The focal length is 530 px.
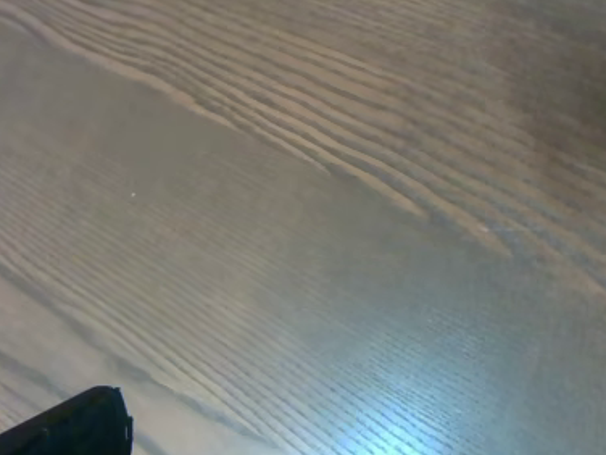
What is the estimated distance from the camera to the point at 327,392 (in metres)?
0.34

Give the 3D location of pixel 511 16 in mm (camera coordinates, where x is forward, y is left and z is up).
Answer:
(325, -135, 137)

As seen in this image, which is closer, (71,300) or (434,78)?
(434,78)

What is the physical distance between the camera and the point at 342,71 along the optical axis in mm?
369

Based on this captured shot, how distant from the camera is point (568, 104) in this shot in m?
0.30

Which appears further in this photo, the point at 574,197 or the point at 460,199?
the point at 460,199

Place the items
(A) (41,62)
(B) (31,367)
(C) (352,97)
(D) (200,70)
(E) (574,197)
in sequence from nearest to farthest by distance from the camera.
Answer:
1. (E) (574,197)
2. (C) (352,97)
3. (D) (200,70)
4. (B) (31,367)
5. (A) (41,62)

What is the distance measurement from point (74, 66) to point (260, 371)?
0.30 meters

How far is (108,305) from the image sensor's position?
42.3 centimetres

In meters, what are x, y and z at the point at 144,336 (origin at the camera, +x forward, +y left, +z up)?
(0.407, 0.115, -0.081)

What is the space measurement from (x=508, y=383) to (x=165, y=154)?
0.975 feet

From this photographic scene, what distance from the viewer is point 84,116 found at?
45.7 cm

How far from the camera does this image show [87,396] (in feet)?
0.30

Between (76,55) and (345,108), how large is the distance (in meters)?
0.25

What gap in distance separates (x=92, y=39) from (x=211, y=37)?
0.11 meters

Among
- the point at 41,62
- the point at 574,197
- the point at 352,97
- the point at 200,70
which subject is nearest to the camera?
the point at 574,197

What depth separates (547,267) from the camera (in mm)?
297

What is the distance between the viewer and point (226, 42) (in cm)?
41.1

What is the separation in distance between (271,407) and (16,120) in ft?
1.09

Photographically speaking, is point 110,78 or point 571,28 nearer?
point 571,28

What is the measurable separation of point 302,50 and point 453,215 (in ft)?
0.54

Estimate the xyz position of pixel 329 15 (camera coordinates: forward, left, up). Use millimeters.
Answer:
(379, -20, 152)

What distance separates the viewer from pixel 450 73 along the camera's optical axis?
337 mm
